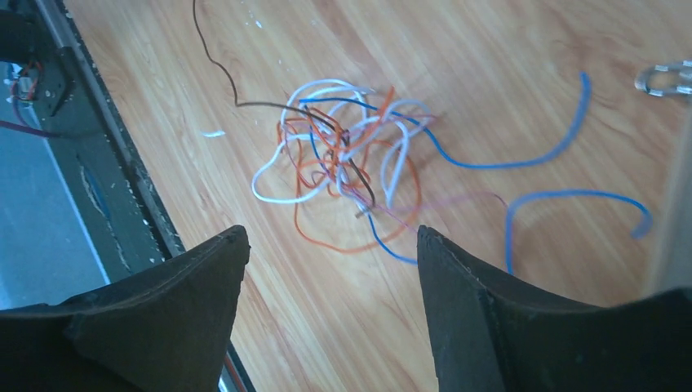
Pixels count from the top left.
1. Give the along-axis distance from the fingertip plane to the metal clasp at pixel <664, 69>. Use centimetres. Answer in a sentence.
The approach depth from the fingertips to the metal clasp at pixel <664, 69> is about 7.1 centimetres.
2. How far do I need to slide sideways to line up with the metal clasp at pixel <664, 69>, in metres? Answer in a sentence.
The horizontal offset in the image from the tool tip to the metal clasp at pixel <664, 69> is 0.159 metres right.
